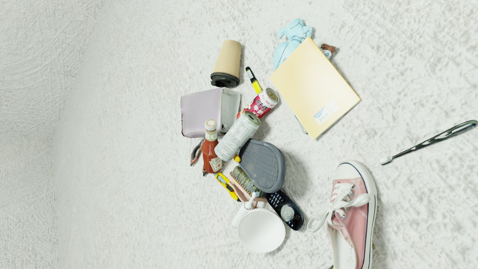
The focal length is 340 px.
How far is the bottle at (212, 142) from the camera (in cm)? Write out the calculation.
Edges: (208, 119), (213, 173)
Real size parallel to the image plane ≈ 16.1 cm
Apparent size = √((213 - 208)² + (173 - 119)²) = 54 px
Distance = focal length · real size / apparent size = 340 · 16.1 / 54 = 101.4 cm
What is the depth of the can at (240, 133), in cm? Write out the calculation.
Edges: (254, 114), (220, 158)
Real size parallel to the image plane ≈ 15.3 cm
Apparent size = √((254 - 220)² + (158 - 114)²) = 56 px
Distance = focal length · real size / apparent size = 340 · 15.3 / 56 = 92.9 cm
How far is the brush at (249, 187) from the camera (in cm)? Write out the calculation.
Edges: (230, 171), (264, 206)
Real size parallel to the image plane ≈ 13.3 cm
Apparent size = √((264 - 230)² + (206 - 171)²) = 49 px
Distance = focal length · real size / apparent size = 340 · 13.3 / 49 = 92.3 cm
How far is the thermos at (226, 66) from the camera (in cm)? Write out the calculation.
Edges: (227, 39), (224, 87)
Real size parallel to the image plane ≈ 15.0 cm
Apparent size = √((227 - 224)² + (87 - 39)²) = 48 px
Distance = focal length · real size / apparent size = 340 · 15.0 / 48 = 106.2 cm
